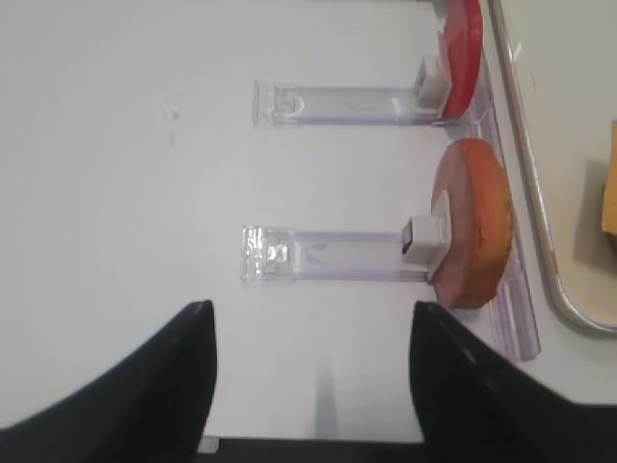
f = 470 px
How much should the claw move across and up or down to aim at the tomato slice at pixel (x=463, y=49)?
A. left by 0.103 meters, up by 0.055 meters B. left by 0.103 meters, down by 0.055 meters C. right by 0.103 meters, down by 0.055 meters D. right by 0.103 meters, up by 0.055 meters
D

Is the tomato slice at pixel (x=463, y=49) beyond where the jaws end up after a 0.6 meters advance along their pointing direction?
A. Yes B. No
B

